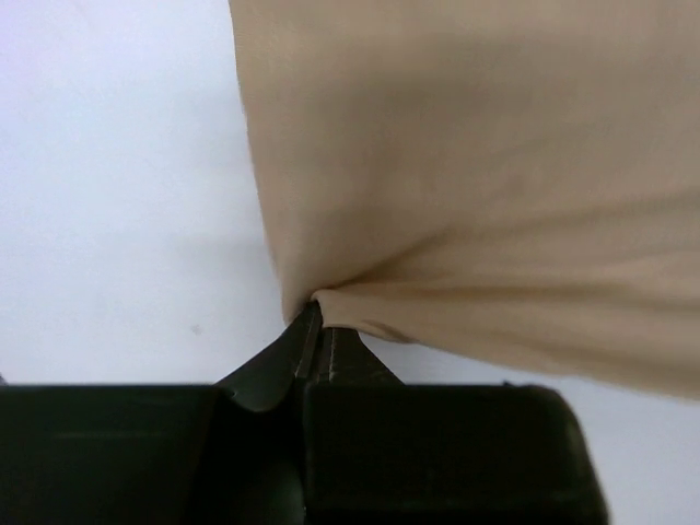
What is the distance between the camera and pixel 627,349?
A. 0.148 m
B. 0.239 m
A.
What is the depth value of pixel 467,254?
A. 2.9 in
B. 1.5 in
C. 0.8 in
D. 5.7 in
D.
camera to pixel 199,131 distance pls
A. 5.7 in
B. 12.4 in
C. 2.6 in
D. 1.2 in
A.
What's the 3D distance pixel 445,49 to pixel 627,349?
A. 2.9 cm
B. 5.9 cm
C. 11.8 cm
C.
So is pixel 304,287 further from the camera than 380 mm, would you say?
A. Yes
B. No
B.
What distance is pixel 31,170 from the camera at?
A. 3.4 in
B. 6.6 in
B.
